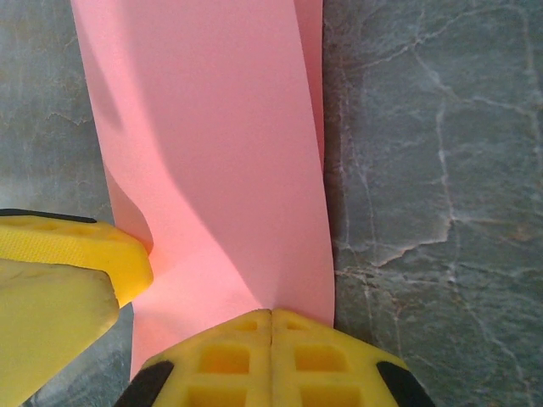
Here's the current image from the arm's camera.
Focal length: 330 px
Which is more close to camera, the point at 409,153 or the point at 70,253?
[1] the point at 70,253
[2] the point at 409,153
2
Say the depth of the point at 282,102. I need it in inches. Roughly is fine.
3 inches
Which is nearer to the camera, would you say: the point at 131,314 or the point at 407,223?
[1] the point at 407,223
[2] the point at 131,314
1
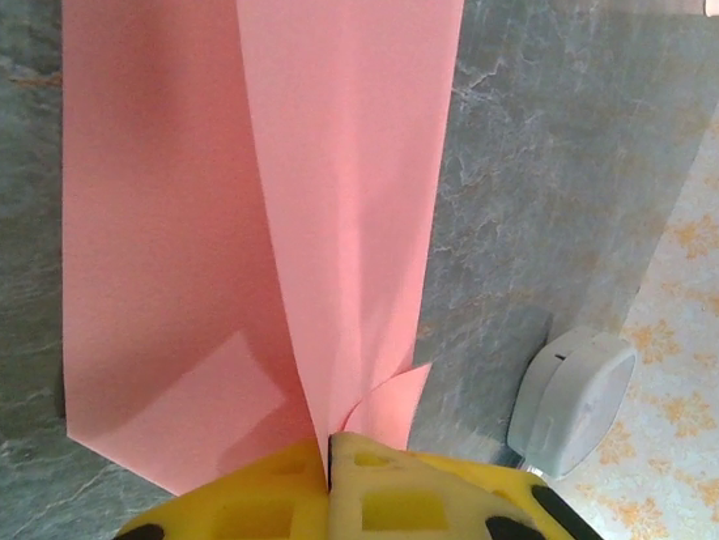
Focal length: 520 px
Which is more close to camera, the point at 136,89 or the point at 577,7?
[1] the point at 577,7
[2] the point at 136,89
2
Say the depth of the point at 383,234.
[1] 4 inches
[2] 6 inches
2
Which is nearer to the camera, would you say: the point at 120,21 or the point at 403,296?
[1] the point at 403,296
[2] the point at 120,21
2
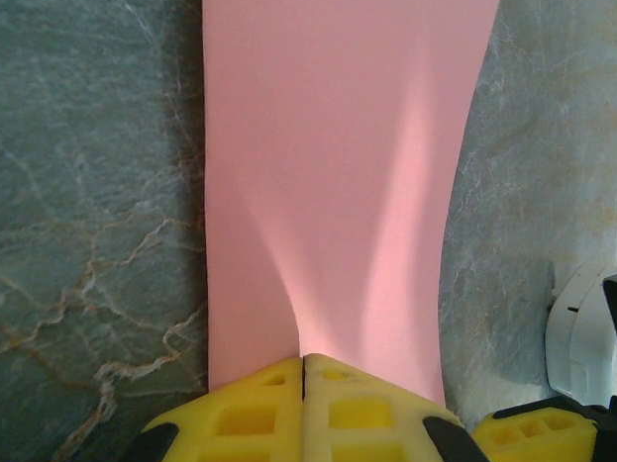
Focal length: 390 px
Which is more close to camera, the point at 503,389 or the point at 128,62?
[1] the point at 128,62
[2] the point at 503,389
1
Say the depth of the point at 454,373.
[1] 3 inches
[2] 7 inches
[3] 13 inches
2
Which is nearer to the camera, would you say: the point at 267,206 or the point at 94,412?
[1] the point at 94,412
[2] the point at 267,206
1
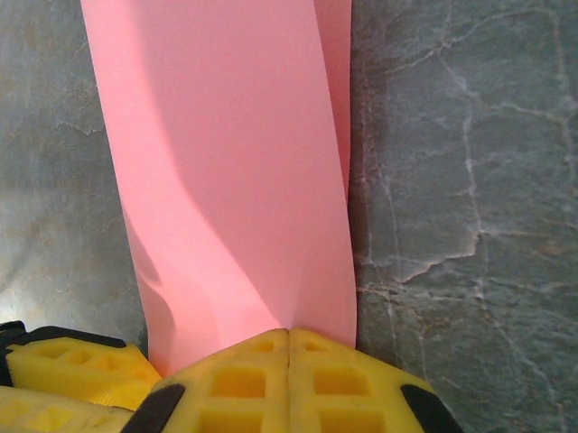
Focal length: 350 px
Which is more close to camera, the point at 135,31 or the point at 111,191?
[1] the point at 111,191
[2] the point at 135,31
2
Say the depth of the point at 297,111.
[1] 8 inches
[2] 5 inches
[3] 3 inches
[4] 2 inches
3
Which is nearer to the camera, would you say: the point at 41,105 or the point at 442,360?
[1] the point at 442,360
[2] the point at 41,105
1
